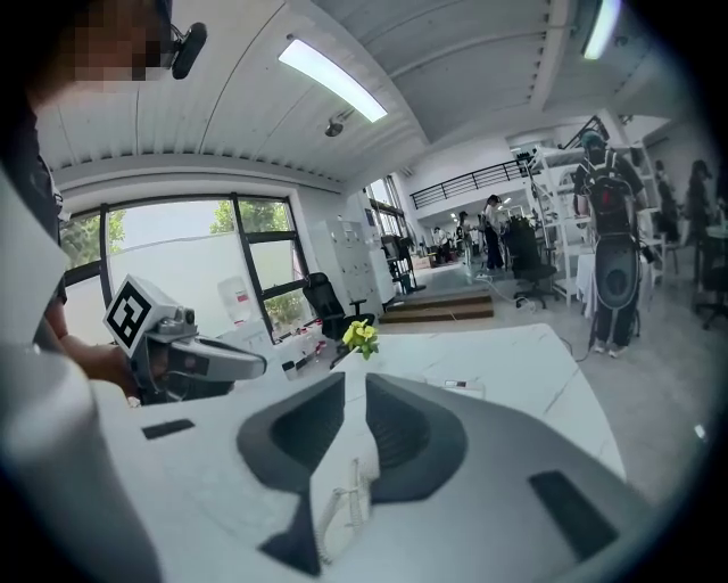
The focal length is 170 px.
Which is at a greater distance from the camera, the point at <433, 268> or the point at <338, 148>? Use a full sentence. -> Of the two, the point at <433, 268> and the point at <338, 148>, the farther is the point at <433, 268>.
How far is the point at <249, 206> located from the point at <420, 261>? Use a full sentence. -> The direct distance between the point at <249, 206> and the point at <420, 261> works out to 4.33 meters.
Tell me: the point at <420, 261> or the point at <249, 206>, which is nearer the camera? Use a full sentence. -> Looking at the point at <420, 261> and the point at <249, 206>, what sits nearer the lens is the point at <249, 206>.
